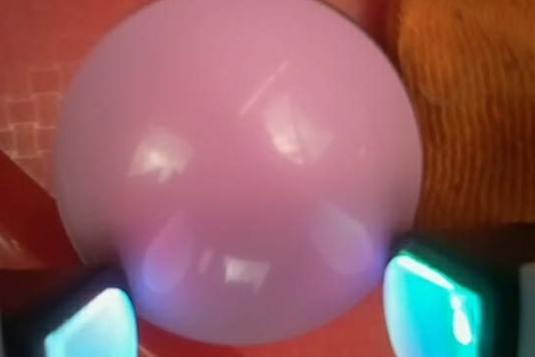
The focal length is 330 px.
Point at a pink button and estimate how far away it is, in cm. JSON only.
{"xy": [240, 152], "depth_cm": 5.6}
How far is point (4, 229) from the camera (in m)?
0.080
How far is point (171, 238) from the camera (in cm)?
5.8
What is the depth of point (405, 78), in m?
0.074
